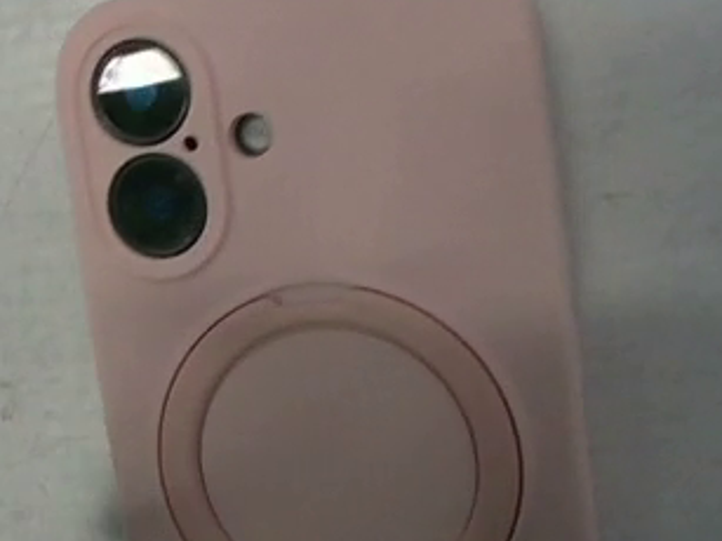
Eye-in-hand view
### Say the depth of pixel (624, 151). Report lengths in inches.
roughly 5.0 in

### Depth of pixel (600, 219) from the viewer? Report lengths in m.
roughly 0.127 m

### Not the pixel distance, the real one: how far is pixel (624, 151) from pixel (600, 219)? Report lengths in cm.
roughly 1.0 cm

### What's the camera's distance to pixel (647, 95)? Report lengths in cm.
roughly 12.4 cm

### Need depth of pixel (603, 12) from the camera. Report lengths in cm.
roughly 12.0 cm

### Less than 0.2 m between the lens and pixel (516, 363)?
yes

